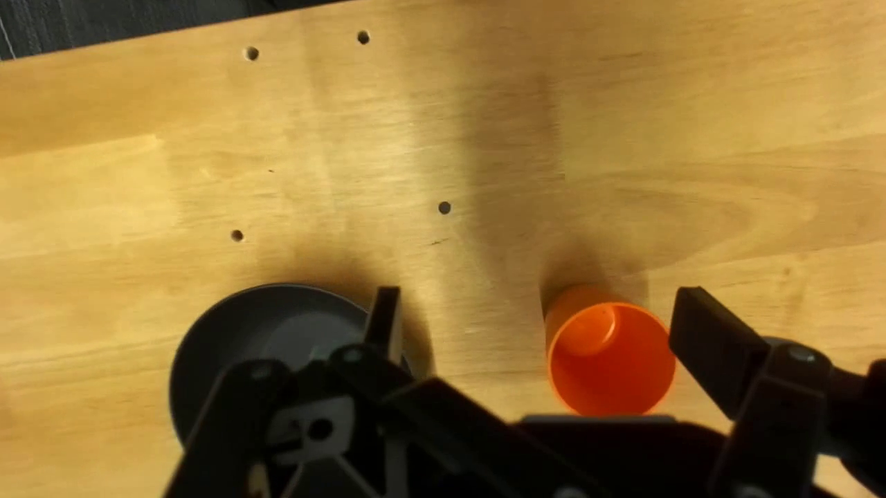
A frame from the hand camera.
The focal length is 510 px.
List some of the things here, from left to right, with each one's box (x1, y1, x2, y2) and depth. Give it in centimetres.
black bowl: [170, 284, 367, 445], 39.7 cm
orange plastic cup: [545, 285, 676, 416], 37.4 cm

